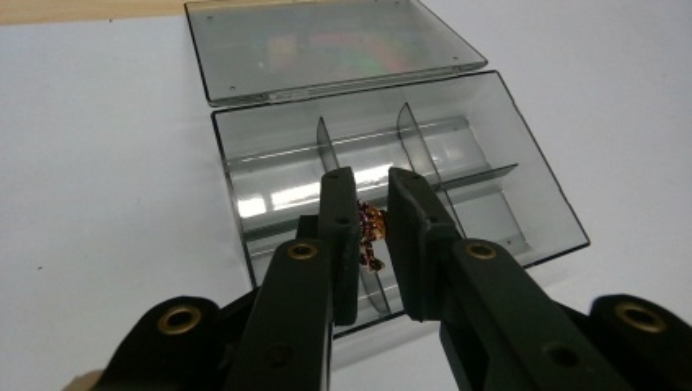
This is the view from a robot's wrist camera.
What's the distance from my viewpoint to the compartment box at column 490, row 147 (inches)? 9.8 inches.
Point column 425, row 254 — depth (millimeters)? 82 millimeters.
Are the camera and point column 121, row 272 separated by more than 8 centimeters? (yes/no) Yes.
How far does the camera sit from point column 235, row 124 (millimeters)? 194 millimeters.
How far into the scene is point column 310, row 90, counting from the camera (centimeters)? 19.5 centimeters.
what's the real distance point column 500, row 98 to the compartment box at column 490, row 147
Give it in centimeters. 3.6 centimeters.
